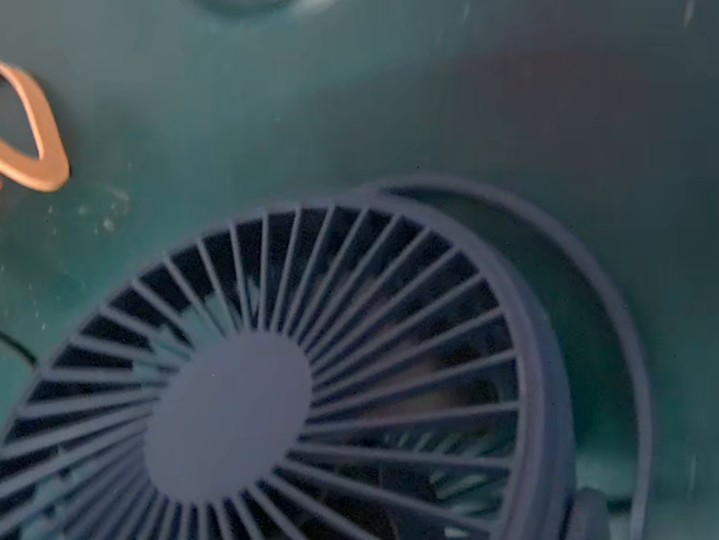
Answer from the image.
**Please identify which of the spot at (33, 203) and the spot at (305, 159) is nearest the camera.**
spot at (305, 159)

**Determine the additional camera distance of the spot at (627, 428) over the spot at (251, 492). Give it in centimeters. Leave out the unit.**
6.3

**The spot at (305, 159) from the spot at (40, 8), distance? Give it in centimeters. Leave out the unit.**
20.0

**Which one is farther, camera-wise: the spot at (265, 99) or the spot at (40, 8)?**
spot at (40, 8)

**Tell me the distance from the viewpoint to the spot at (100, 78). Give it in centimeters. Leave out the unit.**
29.8

